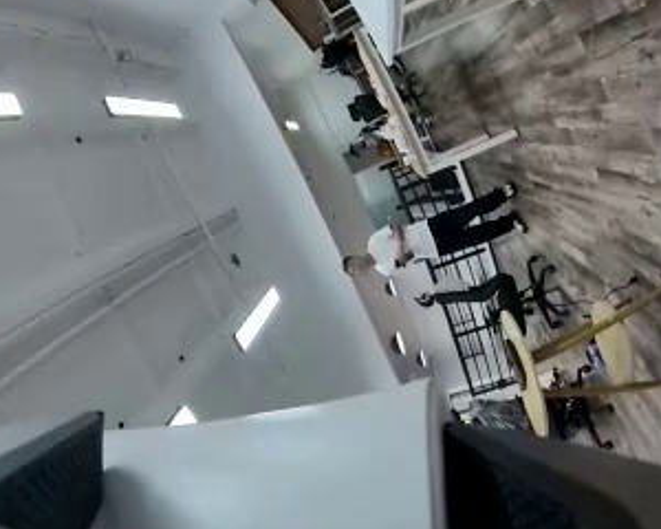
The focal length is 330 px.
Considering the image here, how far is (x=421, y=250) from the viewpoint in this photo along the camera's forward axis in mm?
2814

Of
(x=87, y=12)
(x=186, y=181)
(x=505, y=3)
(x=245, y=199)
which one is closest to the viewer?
(x=505, y=3)

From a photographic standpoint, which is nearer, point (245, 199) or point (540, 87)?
point (540, 87)

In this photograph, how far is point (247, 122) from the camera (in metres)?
4.202

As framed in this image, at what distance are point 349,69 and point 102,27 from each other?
431.6 cm

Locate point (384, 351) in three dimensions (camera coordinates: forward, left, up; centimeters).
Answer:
(533.5, -88.3, -139.0)

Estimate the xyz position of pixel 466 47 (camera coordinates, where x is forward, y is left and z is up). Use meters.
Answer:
(2.102, -1.002, 1.510)

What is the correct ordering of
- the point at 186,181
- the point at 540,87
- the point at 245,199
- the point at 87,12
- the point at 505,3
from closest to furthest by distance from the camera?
1. the point at 505,3
2. the point at 540,87
3. the point at 87,12
4. the point at 186,181
5. the point at 245,199

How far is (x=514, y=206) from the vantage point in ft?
8.956

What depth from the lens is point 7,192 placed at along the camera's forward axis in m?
1.676

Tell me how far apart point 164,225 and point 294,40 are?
459.8 cm

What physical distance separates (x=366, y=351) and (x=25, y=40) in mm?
5783

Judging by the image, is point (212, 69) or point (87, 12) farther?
point (212, 69)

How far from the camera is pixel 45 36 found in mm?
1840

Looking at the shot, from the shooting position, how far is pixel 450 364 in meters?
6.777

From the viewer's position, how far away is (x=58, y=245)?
200.8cm

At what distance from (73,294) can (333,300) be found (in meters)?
3.635

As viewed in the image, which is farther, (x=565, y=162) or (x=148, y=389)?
(x=148, y=389)

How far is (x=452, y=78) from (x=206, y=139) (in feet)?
10.701

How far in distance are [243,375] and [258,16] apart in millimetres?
5169

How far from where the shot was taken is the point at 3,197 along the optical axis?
1.635m

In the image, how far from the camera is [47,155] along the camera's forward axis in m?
2.053

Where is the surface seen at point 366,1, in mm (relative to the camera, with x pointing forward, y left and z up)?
(861, -136, 784)
